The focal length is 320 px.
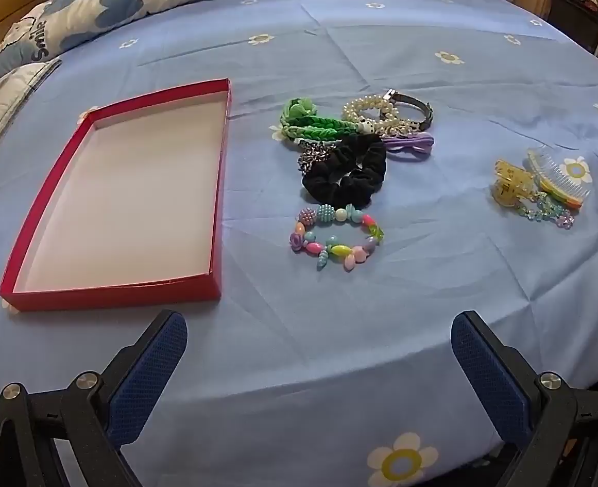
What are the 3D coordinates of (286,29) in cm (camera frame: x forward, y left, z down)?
(49.3, 2.9, -39.2)

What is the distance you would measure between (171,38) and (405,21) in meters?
0.49

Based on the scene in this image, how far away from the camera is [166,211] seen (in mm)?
259

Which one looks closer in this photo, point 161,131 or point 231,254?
point 231,254

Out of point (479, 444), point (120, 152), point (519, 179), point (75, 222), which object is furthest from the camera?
point (120, 152)

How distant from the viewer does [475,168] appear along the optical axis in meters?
0.27

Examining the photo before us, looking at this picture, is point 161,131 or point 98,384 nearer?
point 98,384

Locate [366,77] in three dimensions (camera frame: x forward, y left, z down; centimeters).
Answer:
(37.6, -8.9, -22.1)

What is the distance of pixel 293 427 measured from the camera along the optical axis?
0.16 metres

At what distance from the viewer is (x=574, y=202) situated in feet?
0.72

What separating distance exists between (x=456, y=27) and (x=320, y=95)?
46.8cm

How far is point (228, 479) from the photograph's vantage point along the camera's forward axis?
0.484 feet

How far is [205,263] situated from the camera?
0.22 m

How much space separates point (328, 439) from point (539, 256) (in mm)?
206

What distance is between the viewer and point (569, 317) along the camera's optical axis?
0.562 feet

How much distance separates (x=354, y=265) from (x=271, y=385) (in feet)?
0.32

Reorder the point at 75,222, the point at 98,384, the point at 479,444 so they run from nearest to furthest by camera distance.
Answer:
the point at 98,384 < the point at 479,444 < the point at 75,222

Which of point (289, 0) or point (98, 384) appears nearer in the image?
point (98, 384)

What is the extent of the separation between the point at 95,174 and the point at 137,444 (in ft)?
0.92

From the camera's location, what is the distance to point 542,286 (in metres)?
0.18

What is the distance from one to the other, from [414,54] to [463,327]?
0.48 metres

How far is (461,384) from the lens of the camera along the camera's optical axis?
0.17 m

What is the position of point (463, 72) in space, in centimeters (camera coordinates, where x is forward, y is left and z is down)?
(39.0, -25.1, -26.0)
